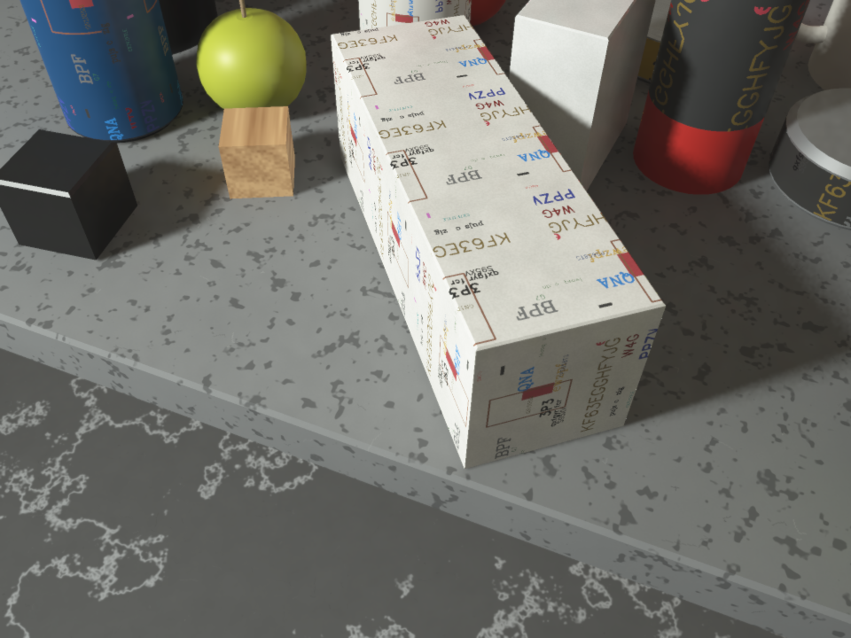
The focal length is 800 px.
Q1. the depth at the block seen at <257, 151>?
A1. It's about 39.6 cm away.

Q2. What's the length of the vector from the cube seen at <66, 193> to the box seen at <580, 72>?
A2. Around 23.5 cm.

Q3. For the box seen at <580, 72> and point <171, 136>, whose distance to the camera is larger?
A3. Point <171, 136> is more distant.

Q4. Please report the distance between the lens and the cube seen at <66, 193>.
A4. Estimated at 35.4 cm.

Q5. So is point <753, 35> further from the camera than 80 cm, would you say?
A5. no

